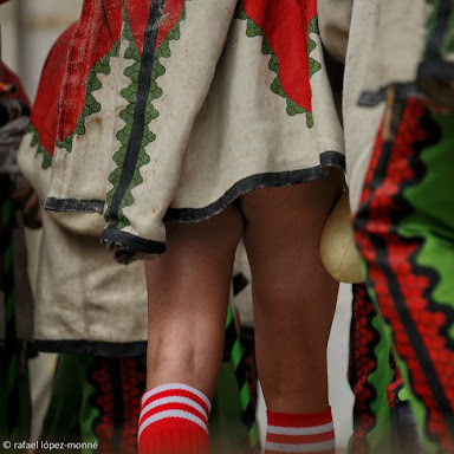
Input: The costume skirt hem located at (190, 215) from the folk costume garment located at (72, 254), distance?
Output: About 0.69 m.
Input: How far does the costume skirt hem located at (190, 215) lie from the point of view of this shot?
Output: 2.23 m from the camera.
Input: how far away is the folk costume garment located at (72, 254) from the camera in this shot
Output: Looks like 2.85 m.
